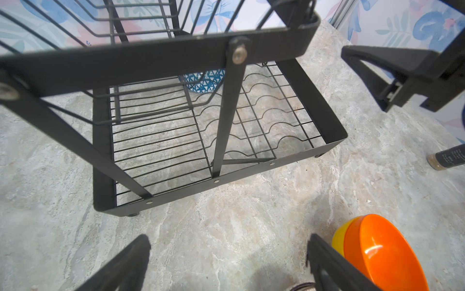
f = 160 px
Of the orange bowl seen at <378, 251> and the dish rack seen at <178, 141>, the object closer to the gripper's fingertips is the dish rack.
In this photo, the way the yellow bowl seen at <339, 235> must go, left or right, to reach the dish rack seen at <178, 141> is left.
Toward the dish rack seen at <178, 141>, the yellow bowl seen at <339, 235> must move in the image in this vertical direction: up.
